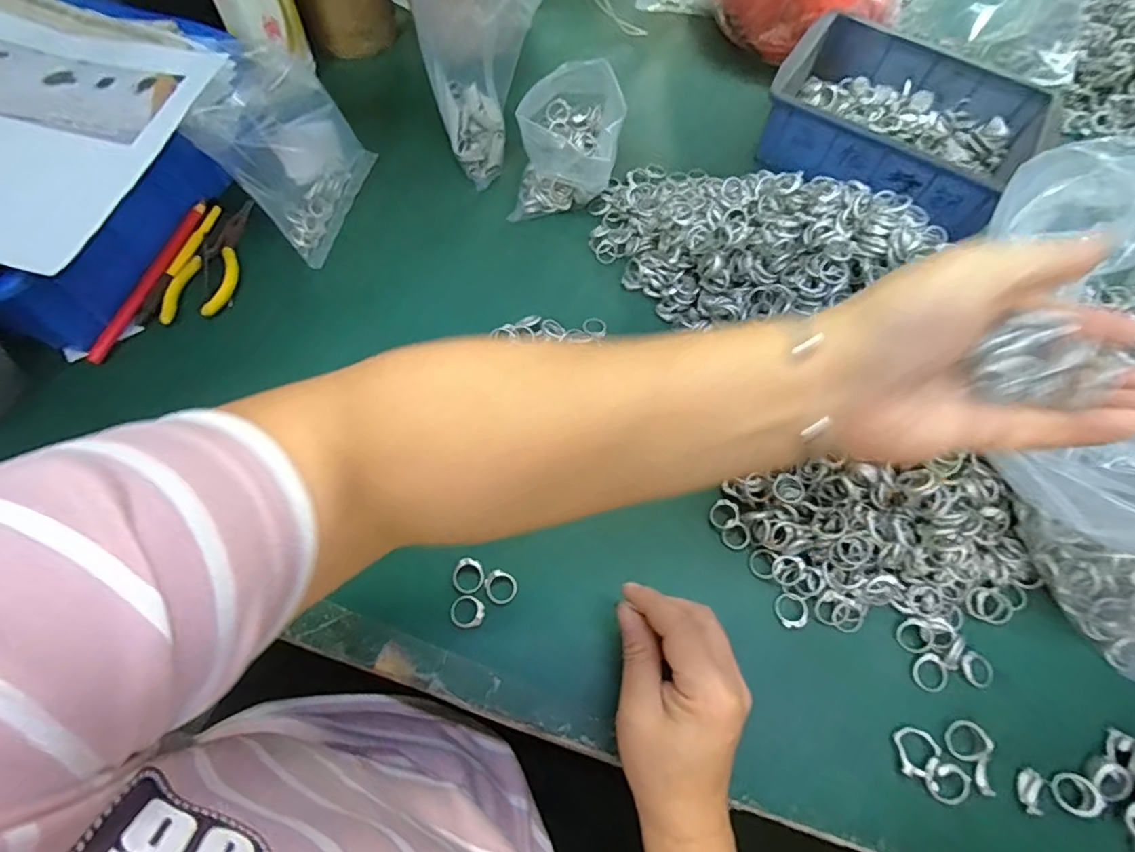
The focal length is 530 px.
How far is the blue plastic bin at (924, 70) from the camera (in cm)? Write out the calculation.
Endpoints: (779, 65), (1027, 160)
Actual size ≈ 26.4 cm
Size in pixels = √((1027 − 779)² + (160 − 65)²) = 266 px
Depth = focal length × actual size / size in pixels = 530 × 26.4 / 266 = 52.6 cm
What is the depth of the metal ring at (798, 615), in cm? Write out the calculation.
Endpoints: (791, 592), (791, 629)
Actual size ≈ 2.5 cm
Size in pixels = 629 − 592 = 37 px
Depth = focal length × actual size / size in pixels = 530 × 2.5 / 37 = 35.8 cm
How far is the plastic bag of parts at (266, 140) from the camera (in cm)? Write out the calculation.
Endpoints: (214, 44), (357, 194)
Actual size ≈ 17.1 cm
Size in pixels = √((357 − 214)² + (194 − 44)²) = 207 px
Depth = focal length × actual size / size in pixels = 530 × 17.1 / 207 = 43.8 cm
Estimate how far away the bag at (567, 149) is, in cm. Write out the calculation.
Endpoints: (572, 62), (562, 212)
Actual size ≈ 13.4 cm
Size in pixels = √((572 − 562)² + (212 − 62)²) = 150 px
Depth = focal length × actual size / size in pixels = 530 × 13.4 / 150 = 47.3 cm
